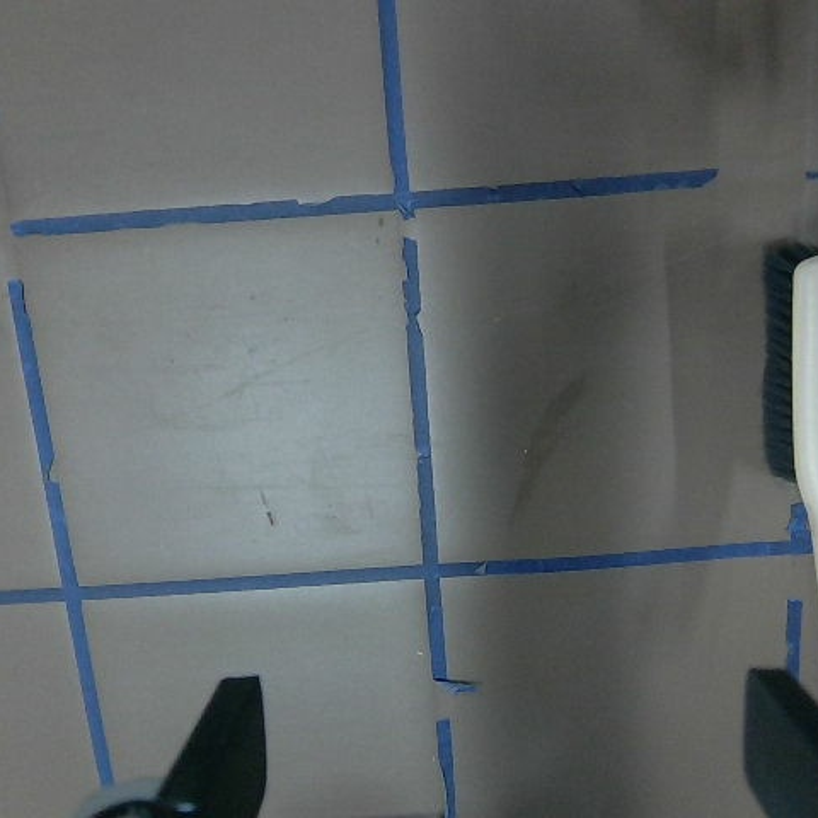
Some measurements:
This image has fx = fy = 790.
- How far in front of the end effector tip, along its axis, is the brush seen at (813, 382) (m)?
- Approximately 0.283 meters
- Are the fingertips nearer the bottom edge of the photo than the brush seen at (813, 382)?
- Yes
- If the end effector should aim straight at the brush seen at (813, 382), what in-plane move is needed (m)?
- Right by 0.193 meters and up by 0.042 meters
